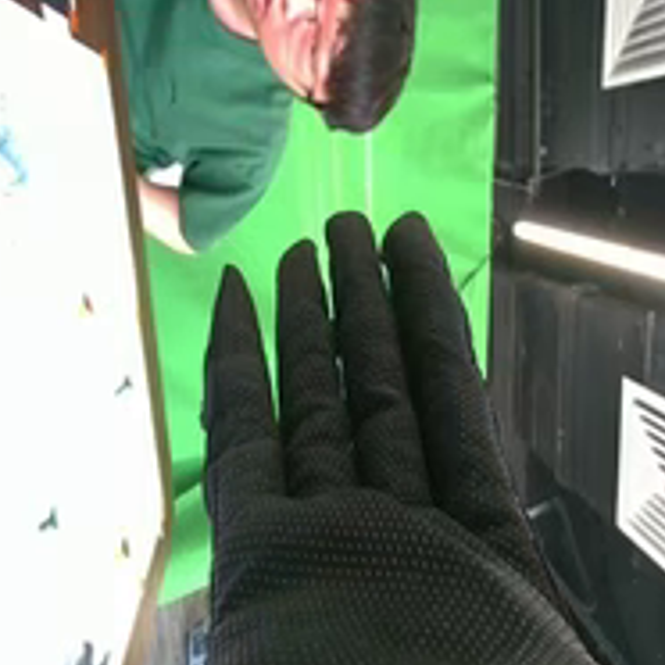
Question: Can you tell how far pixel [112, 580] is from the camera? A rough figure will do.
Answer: 1 foot

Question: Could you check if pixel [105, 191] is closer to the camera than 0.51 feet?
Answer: no

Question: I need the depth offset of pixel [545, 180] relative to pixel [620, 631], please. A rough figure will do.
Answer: 1 foot

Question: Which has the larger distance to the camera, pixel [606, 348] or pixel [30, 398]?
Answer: pixel [606, 348]

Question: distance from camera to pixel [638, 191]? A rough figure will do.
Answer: 6 feet

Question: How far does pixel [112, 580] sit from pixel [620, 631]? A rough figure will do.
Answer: 8 feet

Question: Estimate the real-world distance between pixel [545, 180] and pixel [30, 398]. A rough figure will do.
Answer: 9 feet

